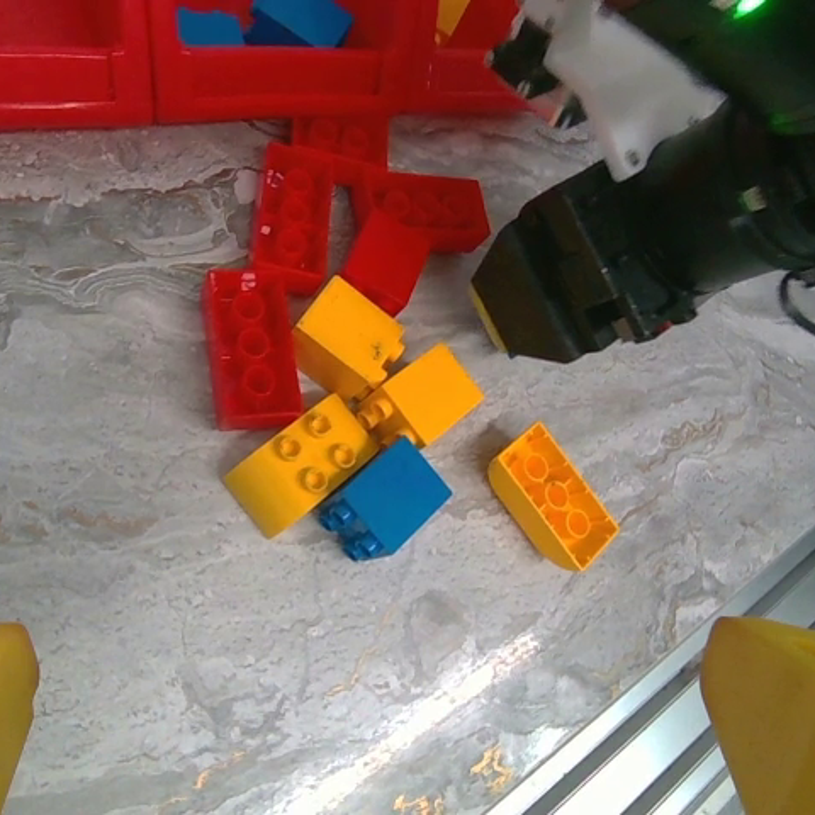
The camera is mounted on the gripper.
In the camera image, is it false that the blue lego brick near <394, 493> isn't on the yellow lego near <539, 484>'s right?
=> No.
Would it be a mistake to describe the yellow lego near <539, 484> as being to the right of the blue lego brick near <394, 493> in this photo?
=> No.
